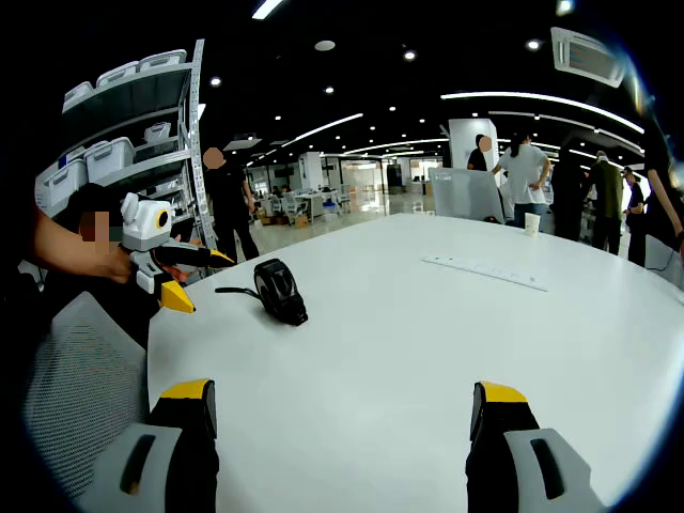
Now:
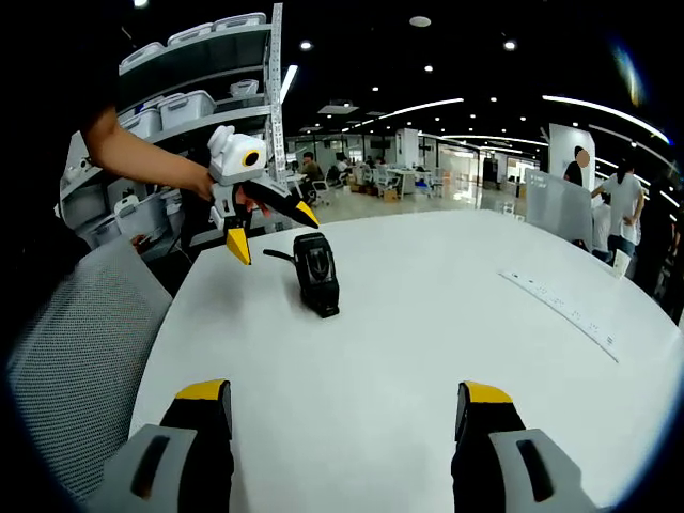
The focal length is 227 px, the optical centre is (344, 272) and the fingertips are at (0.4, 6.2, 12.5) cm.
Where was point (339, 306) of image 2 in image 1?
[307, 314]
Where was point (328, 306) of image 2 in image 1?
[299, 314]
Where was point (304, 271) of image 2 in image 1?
[272, 291]
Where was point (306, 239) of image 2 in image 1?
[267, 265]
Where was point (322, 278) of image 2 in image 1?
[288, 293]
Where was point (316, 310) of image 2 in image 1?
[288, 321]
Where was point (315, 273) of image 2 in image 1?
[283, 290]
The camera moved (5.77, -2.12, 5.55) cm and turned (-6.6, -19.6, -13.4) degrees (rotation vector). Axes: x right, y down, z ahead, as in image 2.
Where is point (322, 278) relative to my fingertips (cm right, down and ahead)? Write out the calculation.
In image 1: (288, 293)
Lens distortion: small
Without the rotation = (288, 293) rotated by (6.6, 19.6, 13.4) degrees = (366, 262)
Shift in x = 366 - 322 = 44 px
Pixels from centre = 366 - 344 = 22 px
Depth = (focal length * move right - pixels from centre * move ahead) / shift = (227 * 5.77 - 22 * 5.55) / 44 = (1309.79 - 122.1) / 44 = 1187.69 / 44 = 27.0 cm
Right of the camera = (x - centre x) * depth / focal length = (322 - 344) * 27.0 / 227 = -2.6 cm
Down from the camera = (y - centre y) * depth / focal length = (278 - 272) * 27.0 / 227 = 0.7 cm
From the fingertips = (right, down, depth) - fingertips = (-2.6, 0.7, 27.0) - (0.4, 6.2, 12.5) = (-3.0, -5.5, 14.5) cm
If I closed now, would that point be between the fingertips? no
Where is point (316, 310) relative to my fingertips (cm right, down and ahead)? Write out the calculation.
In image 1: (288, 321)
Lens distortion: small
Without the rotation = (288, 321) rotated by (6.6, 19.6, 13.4) degrees = (360, 288)
Shift in x = 360 - 316 = 44 px
Pixels from centre = 360 - 344 = 16 px
Depth = (focal length * move right - pixels from centre * move ahead) / shift = (227 * 5.77 - 16 * 5.55) / 44 = (1309.79 - 88.8) / 44 = 1220.99 / 44 = 27.7 cm
Right of the camera = (x - centre x) * depth / focal length = (316 - 344) * 27.7 / 227 = -3.4 cm
Down from the camera = (y - centre y) * depth / focal length = (310 - 272) * 27.7 / 227 = 4.6 cm
From the fingertips = (right, down, depth) - fingertips = (-3.4, 4.6, 27.7) - (0.4, 6.2, 12.5) = (-3.8, -1.6, 15.2) cm
If I closed now, would that point be between the fingertips? no
